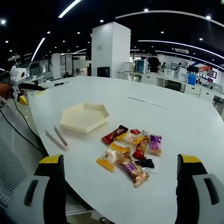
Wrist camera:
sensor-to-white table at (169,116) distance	426mm.
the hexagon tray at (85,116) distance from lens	428mm.
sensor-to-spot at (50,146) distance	268mm.
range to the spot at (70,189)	160mm.
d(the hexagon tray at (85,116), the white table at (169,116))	402mm.
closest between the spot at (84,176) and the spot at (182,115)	The spot at (84,176).
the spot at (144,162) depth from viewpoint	214mm.
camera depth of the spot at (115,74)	3093mm.
